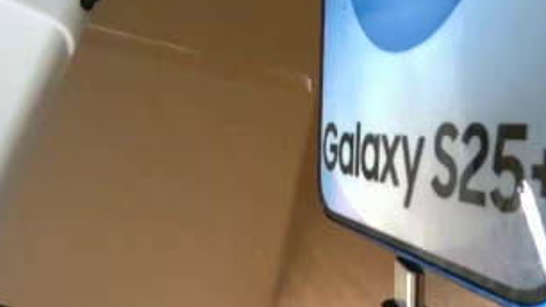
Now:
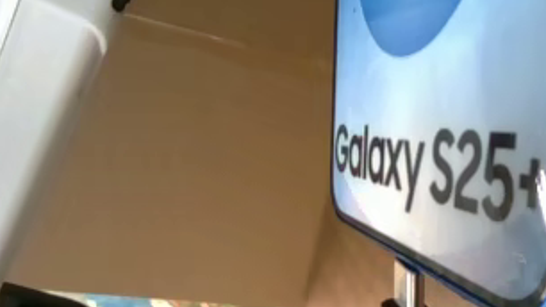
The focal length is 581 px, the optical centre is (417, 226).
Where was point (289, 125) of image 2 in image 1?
[254, 135]
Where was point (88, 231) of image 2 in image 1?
[44, 245]
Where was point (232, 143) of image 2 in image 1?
[195, 153]
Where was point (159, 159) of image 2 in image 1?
[119, 170]
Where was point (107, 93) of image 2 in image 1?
[64, 103]
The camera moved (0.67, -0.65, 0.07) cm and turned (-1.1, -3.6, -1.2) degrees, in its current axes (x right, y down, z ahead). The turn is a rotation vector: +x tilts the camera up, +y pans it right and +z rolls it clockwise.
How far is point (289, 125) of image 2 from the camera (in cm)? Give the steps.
Same point in image 1: (254, 135)
Lens distortion: small
Without the rotation = (254, 135) rotated by (1.1, 3.6, 1.2) degrees = (294, 122)
Parallax in x = 294 - 289 = 5 px, too small to triangulate
Estimated depth ≈ 86.9 cm
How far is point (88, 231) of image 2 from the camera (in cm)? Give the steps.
Same point in image 1: (44, 245)
Lens distortion: small
Without the rotation = (44, 245) rotated by (1.1, 3.6, 1.2) degrees = (94, 226)
Parallax in x = 94 - 88 = 6 px, too small to triangulate
Estimated depth ≈ 80.8 cm
